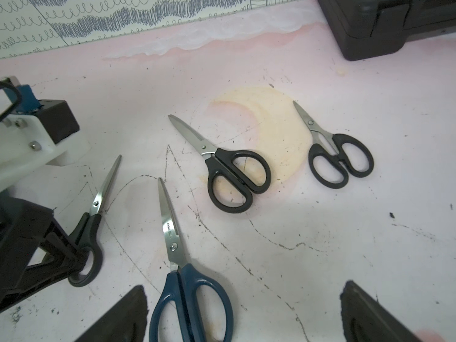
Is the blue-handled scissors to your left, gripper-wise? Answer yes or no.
yes
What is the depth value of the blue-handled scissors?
178 millimeters
